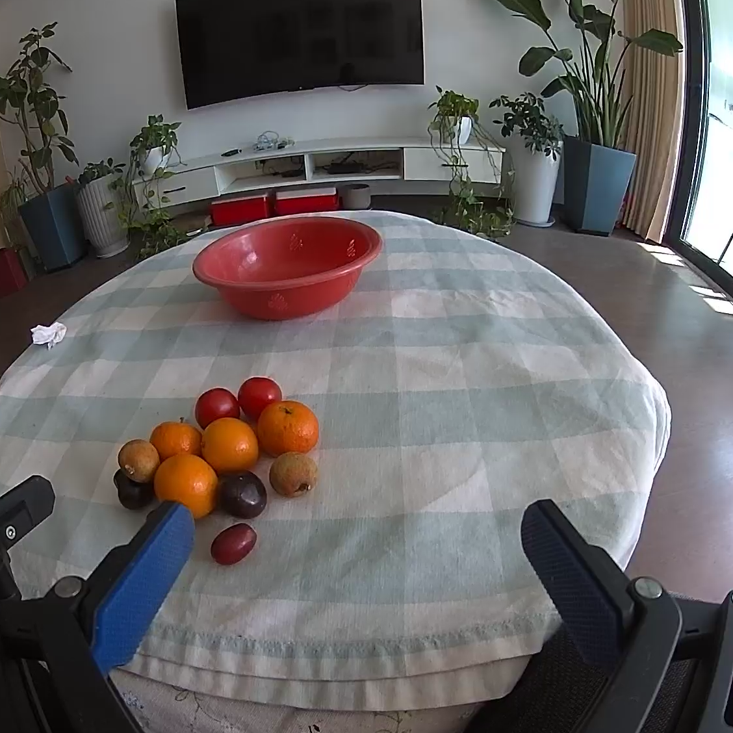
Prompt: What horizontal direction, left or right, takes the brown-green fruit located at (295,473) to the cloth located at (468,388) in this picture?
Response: right

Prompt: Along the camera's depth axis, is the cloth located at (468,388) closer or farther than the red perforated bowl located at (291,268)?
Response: closer

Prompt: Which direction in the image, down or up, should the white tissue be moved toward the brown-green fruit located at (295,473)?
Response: down

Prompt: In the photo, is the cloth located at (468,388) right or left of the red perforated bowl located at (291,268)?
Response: right

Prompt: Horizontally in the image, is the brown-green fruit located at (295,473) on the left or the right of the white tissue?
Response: right

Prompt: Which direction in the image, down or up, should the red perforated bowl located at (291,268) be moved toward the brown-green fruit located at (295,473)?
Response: down

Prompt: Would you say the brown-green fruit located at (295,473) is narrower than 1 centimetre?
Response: no

